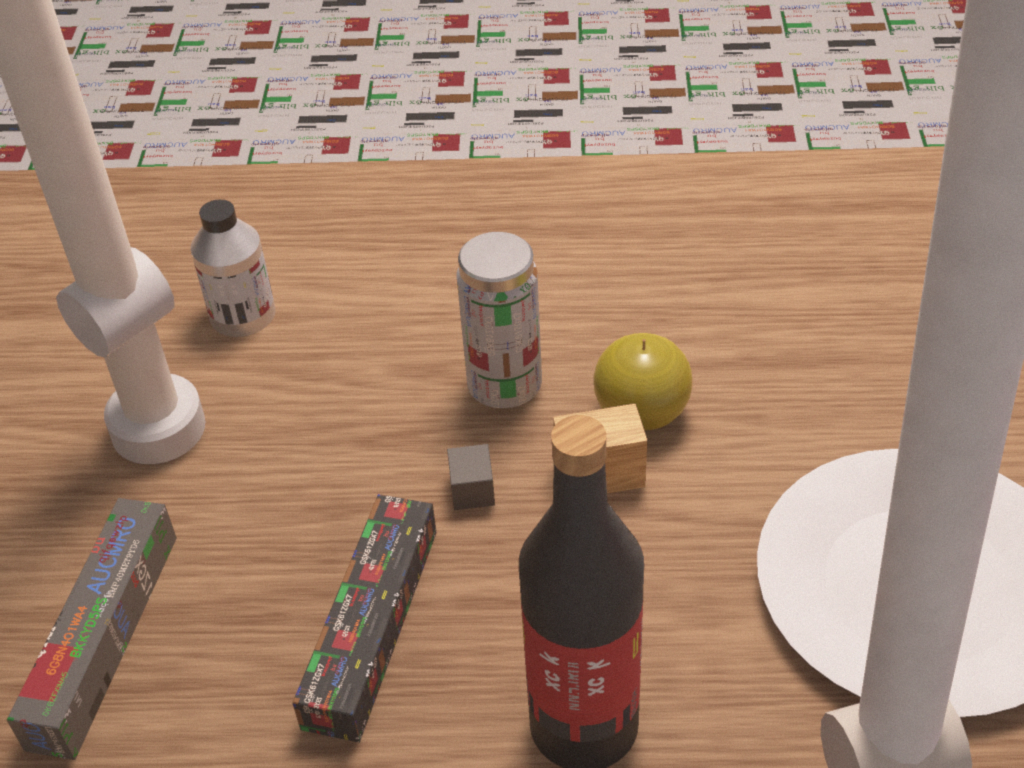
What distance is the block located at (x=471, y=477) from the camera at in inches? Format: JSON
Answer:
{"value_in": 43.6}
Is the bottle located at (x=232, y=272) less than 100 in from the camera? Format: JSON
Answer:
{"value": true}
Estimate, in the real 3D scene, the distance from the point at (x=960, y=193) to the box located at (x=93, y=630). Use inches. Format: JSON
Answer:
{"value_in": 28.0}
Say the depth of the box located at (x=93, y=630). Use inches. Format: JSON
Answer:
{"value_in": 39.8}
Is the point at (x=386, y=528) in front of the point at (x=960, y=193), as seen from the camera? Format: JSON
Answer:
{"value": false}
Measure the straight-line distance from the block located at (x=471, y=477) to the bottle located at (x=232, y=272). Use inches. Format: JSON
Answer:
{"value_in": 11.5}
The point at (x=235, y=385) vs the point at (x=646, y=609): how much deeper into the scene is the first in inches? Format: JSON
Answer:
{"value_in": 7.1}
